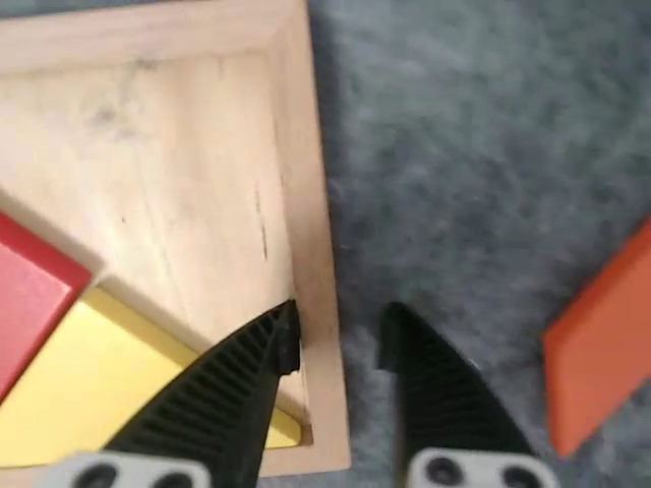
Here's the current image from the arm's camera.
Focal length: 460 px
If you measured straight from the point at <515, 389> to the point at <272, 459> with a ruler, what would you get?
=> Just about 7.5 centimetres.
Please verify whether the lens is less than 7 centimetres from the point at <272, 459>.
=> No.
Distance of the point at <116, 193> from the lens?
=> I'd estimate 12.1 centimetres.
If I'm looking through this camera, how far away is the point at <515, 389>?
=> Roughly 13.8 centimetres.
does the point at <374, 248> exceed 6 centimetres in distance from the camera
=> Yes.
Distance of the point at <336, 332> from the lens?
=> The point at <336, 332> sits about 12.7 centimetres away.
